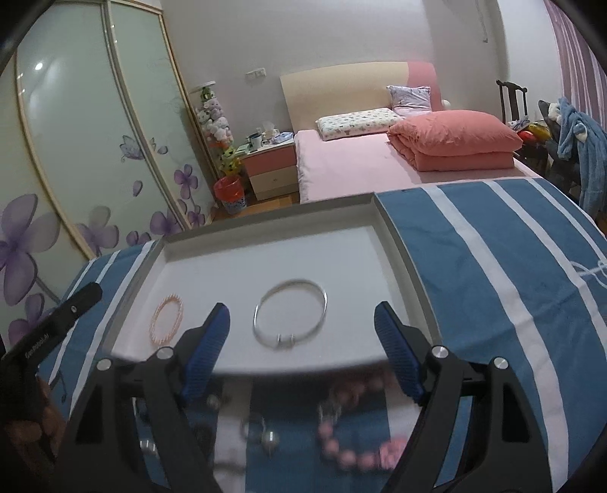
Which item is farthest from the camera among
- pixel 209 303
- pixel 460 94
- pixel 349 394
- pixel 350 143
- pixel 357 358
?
pixel 460 94

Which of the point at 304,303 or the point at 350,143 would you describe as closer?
the point at 304,303

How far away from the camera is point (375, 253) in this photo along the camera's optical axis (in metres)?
0.243

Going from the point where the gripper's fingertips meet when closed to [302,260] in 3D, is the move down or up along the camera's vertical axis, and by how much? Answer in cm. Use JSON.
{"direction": "up", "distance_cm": 2.2}

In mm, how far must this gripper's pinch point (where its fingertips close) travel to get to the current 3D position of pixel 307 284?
104

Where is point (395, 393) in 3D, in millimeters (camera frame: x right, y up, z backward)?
(67, -105, -134)

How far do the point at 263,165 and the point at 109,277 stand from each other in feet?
5.421

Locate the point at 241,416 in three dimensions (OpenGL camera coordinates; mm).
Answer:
(-47, -131, -142)

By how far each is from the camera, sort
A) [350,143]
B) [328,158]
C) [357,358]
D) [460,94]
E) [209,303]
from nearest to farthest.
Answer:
[357,358] < [209,303] < [328,158] < [350,143] < [460,94]

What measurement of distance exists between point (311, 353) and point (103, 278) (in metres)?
0.455

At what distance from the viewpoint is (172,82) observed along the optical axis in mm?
1414

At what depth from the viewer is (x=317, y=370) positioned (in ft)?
0.437

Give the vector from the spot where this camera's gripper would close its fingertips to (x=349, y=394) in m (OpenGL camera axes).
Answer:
(0.031, -0.065, -0.006)

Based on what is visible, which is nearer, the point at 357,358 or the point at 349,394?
the point at 349,394

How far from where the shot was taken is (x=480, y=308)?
160 millimetres

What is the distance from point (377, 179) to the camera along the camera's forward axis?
1.004 meters

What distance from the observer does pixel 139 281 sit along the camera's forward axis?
261mm

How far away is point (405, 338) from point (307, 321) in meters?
0.131

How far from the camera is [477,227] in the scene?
0.233m

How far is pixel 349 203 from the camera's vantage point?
0.286 m

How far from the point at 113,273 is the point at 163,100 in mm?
1703

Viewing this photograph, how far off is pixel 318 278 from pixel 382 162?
1.090 m

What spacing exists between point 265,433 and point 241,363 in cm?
6.9

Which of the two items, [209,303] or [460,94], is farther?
[460,94]

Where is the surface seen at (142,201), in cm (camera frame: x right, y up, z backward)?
(-96.7, 27.4, -115.0)

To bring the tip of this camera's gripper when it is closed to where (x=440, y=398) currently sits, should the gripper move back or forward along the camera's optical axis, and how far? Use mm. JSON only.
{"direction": "back", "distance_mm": 81}

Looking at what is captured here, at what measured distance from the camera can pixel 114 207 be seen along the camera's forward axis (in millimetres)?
917
